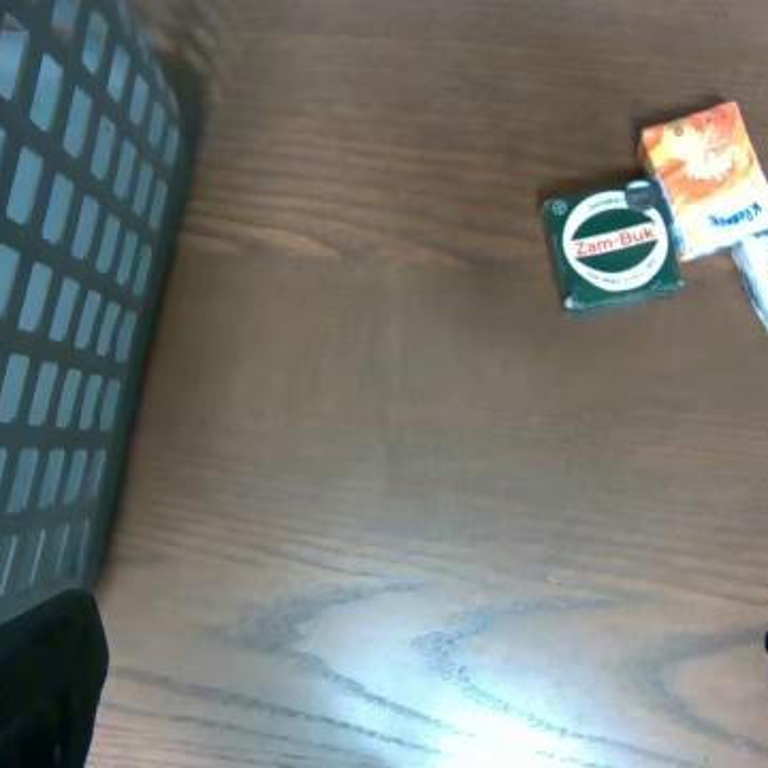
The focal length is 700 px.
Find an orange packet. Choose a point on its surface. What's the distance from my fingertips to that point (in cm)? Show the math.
Where the fingertips would meet: pixel (423, 630), depth ~ 9.5 cm
Orange packet: pixel (696, 148), depth ~ 37.2 cm
Ahead = object depth - fingertip depth = 37.2 - 9.5 = 27.7 cm
Right of the fingertips ~ 14.4 cm
Down from the fingertips ~ -16.2 cm
Total distance = sqrt(ahead**2 + right**2 + down**2) = sqrt(27.7**2 + 14.4**2 + (-16.2)**2) = 35.2 cm
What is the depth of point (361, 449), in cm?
39.2
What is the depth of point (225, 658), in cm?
38.3
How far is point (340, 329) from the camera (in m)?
0.401
